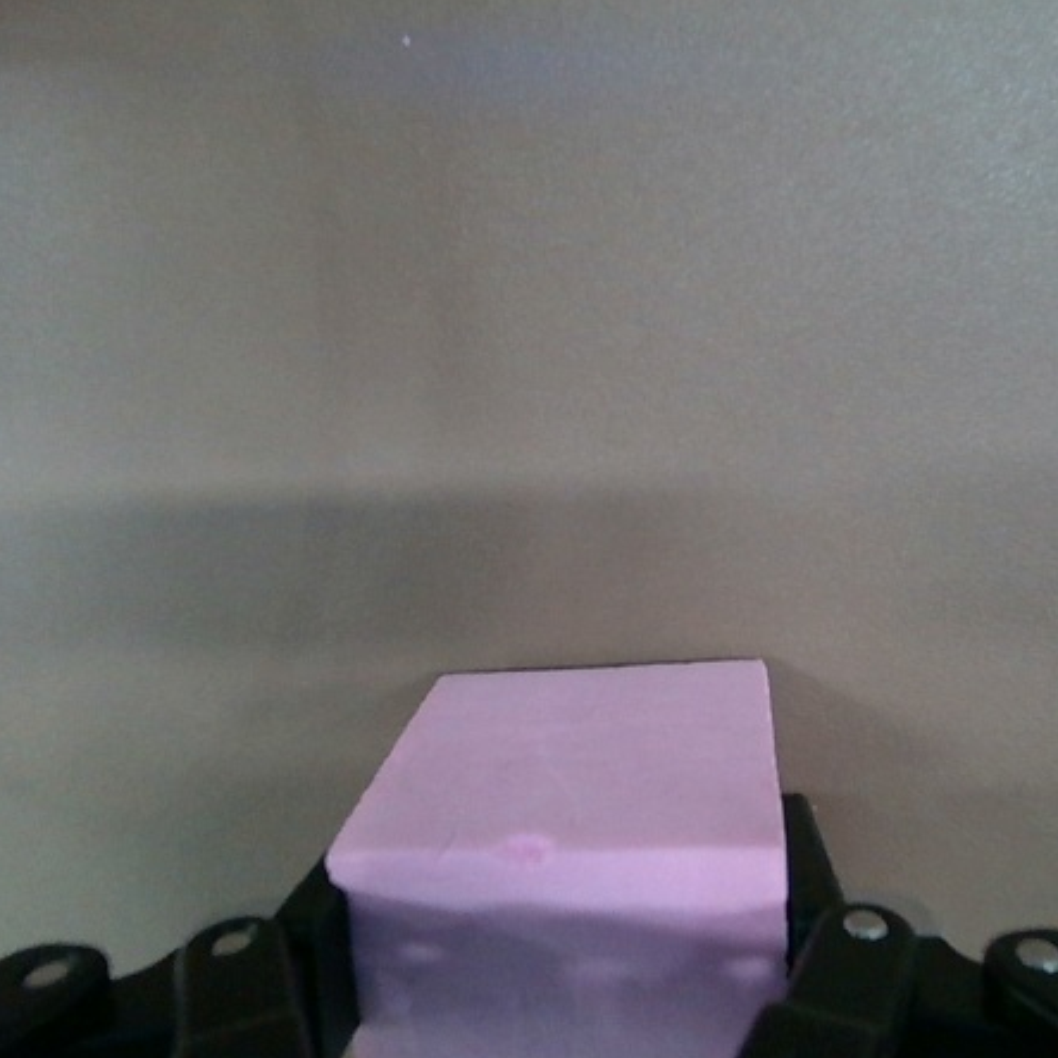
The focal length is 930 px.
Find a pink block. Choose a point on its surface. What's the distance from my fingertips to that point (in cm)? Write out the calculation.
Where the fingertips would meet: at (586, 830), depth ≈ 16.4 cm
Pink block: at (558, 859), depth ≈ 11.2 cm
Forward = object depth - fingertip depth = 11.2 - 16.4 = -5.2 cm
Right of the fingertips ≈ 0.0 cm
Down from the fingertips ≈ -1.5 cm
Total distance = √(forward² + right² + down²) = √((-5.2)² + 0.0² + (-1.5)²) = 5.4 cm
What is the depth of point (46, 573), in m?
0.19
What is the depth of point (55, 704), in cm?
19.4
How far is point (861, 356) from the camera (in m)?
0.16
